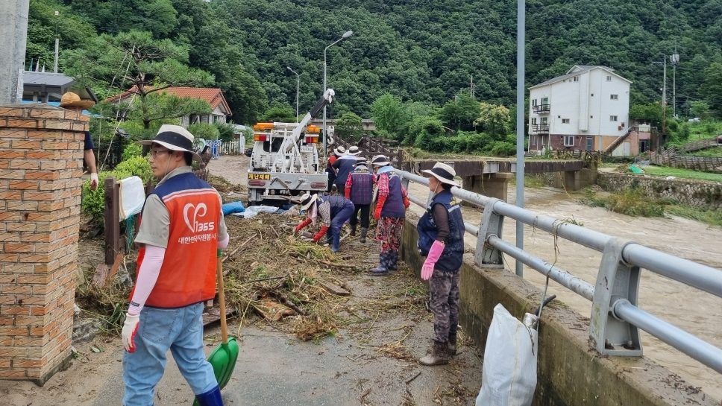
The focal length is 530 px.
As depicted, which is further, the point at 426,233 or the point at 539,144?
the point at 539,144

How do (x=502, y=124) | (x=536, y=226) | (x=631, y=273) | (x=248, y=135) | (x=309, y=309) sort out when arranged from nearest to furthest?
1. (x=631, y=273)
2. (x=536, y=226)
3. (x=309, y=309)
4. (x=248, y=135)
5. (x=502, y=124)

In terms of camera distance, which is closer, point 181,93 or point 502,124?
point 181,93

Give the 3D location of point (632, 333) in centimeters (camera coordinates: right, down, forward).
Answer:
(147, 70, 284)

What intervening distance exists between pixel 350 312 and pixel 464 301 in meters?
1.31

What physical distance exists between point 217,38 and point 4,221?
56.3 meters

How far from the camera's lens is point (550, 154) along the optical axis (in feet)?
149

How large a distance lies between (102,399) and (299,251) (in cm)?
458

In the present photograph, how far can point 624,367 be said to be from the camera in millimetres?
2650

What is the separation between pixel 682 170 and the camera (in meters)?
36.8

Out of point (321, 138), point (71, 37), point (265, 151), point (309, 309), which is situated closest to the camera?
point (309, 309)

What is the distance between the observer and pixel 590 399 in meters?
2.85

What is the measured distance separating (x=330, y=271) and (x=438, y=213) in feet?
11.5

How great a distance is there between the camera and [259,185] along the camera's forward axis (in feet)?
42.6

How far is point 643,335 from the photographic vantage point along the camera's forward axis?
7422mm

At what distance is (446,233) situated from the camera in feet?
14.0

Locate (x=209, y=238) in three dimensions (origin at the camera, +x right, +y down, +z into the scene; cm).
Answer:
(-90, 21, 312)

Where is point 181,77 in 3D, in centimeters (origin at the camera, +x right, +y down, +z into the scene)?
(-378, -264, 1106)

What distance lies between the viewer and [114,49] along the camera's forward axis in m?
10.9

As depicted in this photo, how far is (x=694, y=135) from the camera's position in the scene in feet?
171

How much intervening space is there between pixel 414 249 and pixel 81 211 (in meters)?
4.62

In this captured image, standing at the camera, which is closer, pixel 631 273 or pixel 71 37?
pixel 631 273

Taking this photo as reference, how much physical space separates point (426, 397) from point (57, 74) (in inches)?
918
